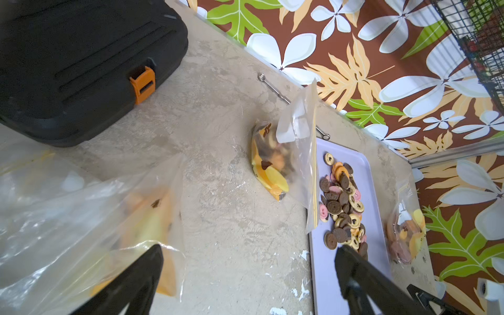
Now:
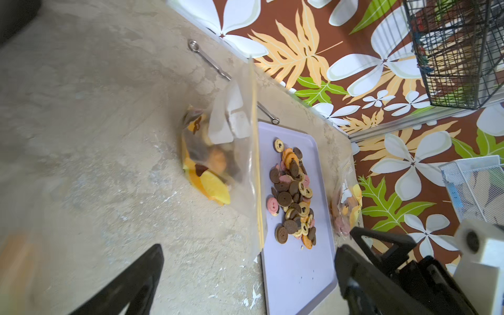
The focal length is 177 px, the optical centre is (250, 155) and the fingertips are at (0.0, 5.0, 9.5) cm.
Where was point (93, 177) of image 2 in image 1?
[198, 161]
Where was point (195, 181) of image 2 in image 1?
[260, 173]
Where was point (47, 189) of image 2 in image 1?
[175, 165]
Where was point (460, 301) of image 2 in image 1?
out of view
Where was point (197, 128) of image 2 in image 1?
[266, 132]
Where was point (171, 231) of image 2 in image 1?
[240, 210]
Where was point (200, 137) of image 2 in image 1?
[267, 140]
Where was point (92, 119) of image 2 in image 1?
[200, 125]
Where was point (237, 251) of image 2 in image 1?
[289, 243]
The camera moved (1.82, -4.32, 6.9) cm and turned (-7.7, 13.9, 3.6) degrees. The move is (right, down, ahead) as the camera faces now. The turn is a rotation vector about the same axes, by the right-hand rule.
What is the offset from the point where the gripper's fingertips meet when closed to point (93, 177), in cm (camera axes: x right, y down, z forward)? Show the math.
Same point in image 1: (198, 161)
Lens distortion: small
Corrected for the turn = (198, 161) rotated by (7.7, -13.9, -3.6) degrees = (146, 141)
Shift in x = 146 − 93 = 53 px
Pixels from centre = 146 − 250 = -104 px
Depth = (focal length × move right − pixels from centre × move ahead) / shift = (177 × 1.82 − (-104) × 6.9) / 53 = (322.14 − (-717.6)) / 53 = 1039.74 / 53 = 19.6 cm
Right of the camera ≈ -17.5 cm
Down from the camera ≈ 2.2 cm
From the fingertips = (right, down, depth) − fingertips = (-17.5, 2.2, 19.6) − (0.0, 5.0, 9.5) = (-17.5, -2.8, 10.1) cm
Between the fingers? no
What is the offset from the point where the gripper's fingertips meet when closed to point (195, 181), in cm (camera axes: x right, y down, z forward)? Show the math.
Same point in image 1: (260, 173)
Lens distortion: small
Corrected for the turn = (260, 173) rotated by (7.7, -13.9, -3.6) degrees = (217, 150)
Shift in y = 150 − 181 = -31 px
Pixels from centre = 150 − 155 = -5 px
Depth = (focal length × move down − pixels from centre × move ahead) / shift = (177 × (-4.32) − (-5) × 6.9) / (-31) = (-764.64 − (-34.5)) / (-31) = -730.14 / (-31) = 23.6 cm
Right of the camera ≈ -7.4 cm
Down from the camera ≈ 3.2 cm
From the fingertips = (right, down, depth) − fingertips = (-7.4, 3.2, 23.6) − (0.0, 5.0, 9.5) = (-7.4, -1.8, 14.1) cm
Between the fingers? no
